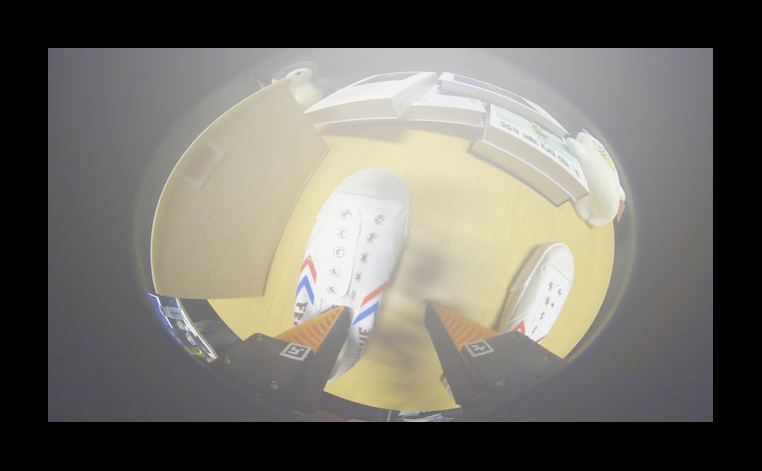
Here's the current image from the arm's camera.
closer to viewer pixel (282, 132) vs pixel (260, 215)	Pixel (282, 132).
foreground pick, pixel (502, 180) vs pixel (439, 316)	Pixel (439, 316).
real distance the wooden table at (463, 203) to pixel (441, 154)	8.5 cm.
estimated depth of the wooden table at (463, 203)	16.9 cm.
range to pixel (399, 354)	14.7 cm.
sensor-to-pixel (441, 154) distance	18.6 cm.
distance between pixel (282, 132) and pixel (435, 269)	24.0 cm.
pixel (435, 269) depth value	16.1 cm.
